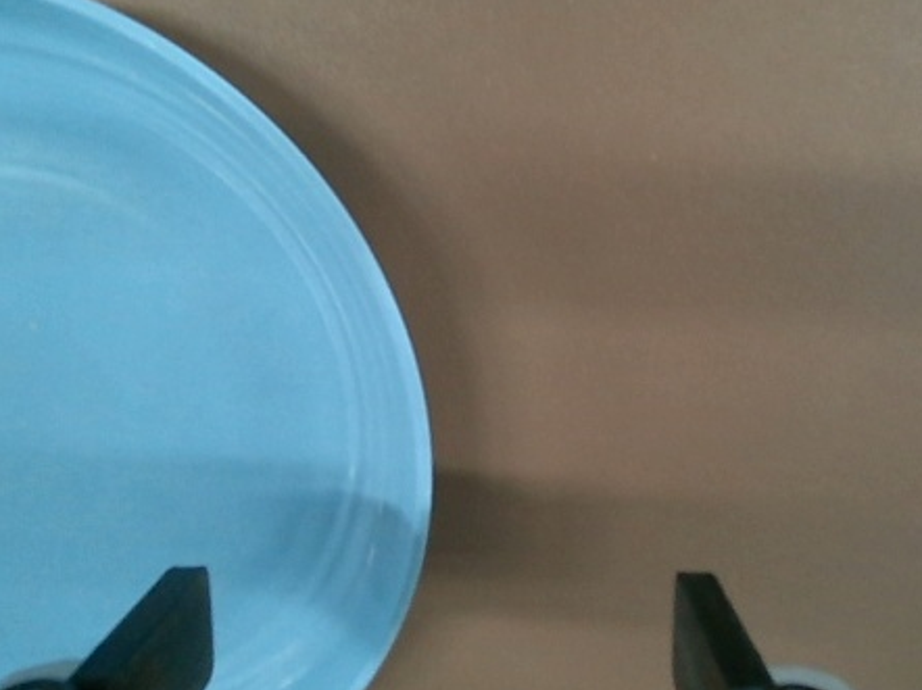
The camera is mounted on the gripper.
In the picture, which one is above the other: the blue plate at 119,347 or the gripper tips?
The blue plate at 119,347 appears above the gripper tips in the picture.
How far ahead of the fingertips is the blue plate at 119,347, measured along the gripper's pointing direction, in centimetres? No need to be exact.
The blue plate at 119,347 is 2 cm ahead.
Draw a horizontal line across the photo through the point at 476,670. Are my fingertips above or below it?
The fingertips appear above the point at 476,670 in the photo.
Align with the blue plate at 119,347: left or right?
My answer: left.
